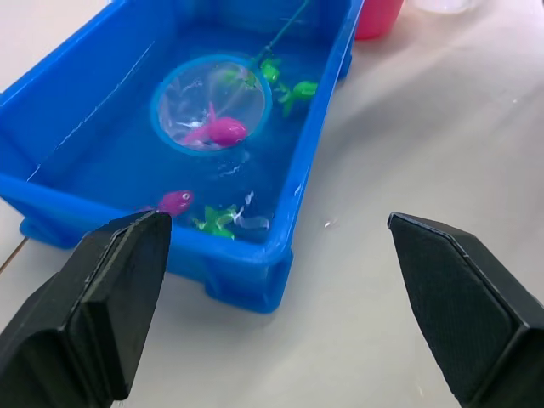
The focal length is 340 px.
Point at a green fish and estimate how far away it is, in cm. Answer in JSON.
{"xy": [216, 221], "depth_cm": 21.0}
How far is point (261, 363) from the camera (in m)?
0.19
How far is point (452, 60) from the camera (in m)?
0.35
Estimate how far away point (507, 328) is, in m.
0.06
